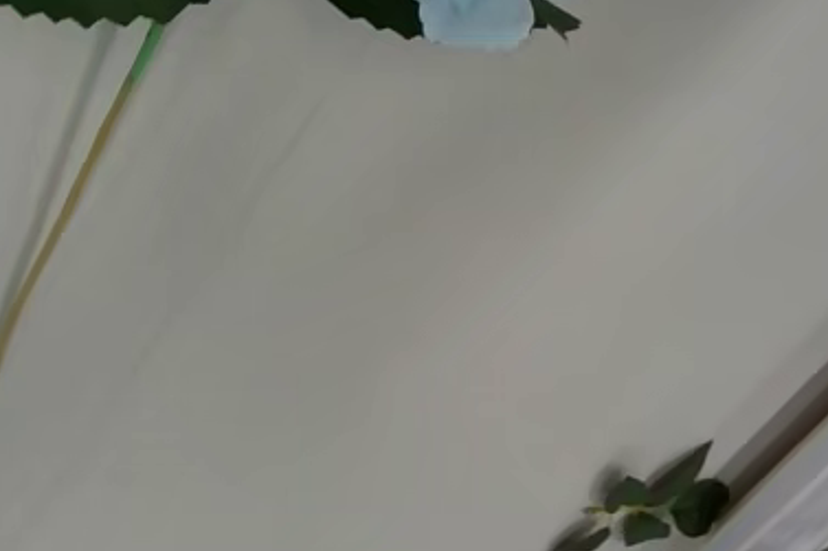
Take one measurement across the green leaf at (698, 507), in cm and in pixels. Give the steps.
Physical size ~ 4.5 cm
Edges: (679, 530), (721, 482)
Size in pixels = sqrt((721 - 679)**2 + (530 - 482)**2) = 64 px
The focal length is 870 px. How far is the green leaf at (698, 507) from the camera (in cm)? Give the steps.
Distance = focal length * physical size / size in pixels = 870 * 4.5 / 64 = 61.2 cm
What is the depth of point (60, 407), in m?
0.317
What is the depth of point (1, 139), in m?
0.251
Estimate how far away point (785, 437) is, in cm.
59.2
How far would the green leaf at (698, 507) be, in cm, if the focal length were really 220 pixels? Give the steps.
Distance = focal length * physical size / size in pixels = 220 * 4.5 / 64 = 15.5 cm
